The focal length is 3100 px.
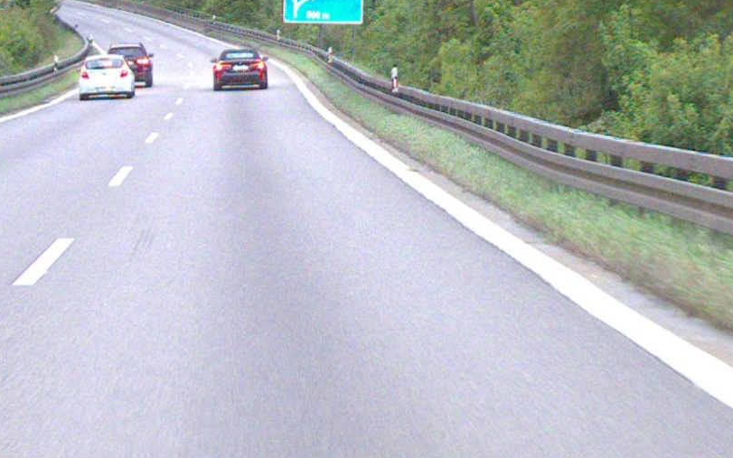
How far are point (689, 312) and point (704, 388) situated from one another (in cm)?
524

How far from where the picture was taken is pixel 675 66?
2717 inches

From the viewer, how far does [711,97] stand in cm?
6463

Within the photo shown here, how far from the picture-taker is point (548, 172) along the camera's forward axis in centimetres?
3640

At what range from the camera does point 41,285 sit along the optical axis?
22390mm

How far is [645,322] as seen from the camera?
776 inches

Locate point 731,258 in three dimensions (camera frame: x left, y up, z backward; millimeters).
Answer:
(-2490, -203, -21241)

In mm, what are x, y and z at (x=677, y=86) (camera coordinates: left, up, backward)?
(-6908, 3156, -69038)

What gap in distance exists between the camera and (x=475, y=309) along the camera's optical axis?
20374 mm

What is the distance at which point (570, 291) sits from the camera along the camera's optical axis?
72.4ft

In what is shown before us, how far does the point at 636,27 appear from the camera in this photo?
7522 centimetres

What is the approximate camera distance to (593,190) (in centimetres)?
3157

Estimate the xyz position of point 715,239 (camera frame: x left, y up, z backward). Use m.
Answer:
(-2.55, -0.08, -22.69)
